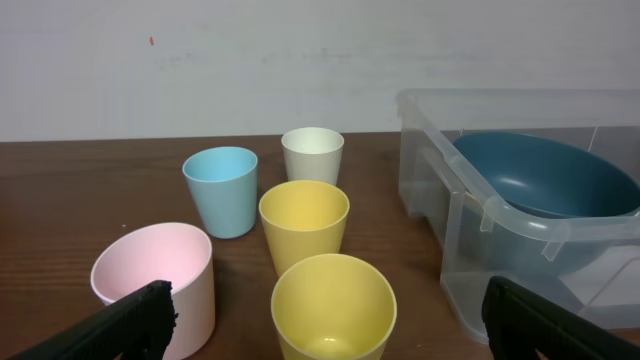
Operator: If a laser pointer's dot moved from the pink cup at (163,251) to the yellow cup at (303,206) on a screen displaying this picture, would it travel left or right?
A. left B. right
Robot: B
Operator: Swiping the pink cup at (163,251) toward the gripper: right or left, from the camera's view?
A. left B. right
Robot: B
